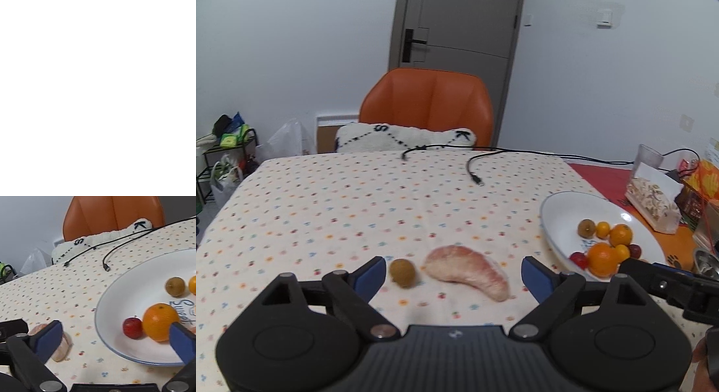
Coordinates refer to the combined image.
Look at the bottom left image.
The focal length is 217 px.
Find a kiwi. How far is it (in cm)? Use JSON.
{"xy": [174, 286], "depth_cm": 27.2}
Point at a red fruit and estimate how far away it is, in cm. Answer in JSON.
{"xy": [132, 326], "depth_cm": 23.7}
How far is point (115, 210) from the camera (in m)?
0.931
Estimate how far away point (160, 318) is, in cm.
21.5
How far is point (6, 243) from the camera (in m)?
1.843
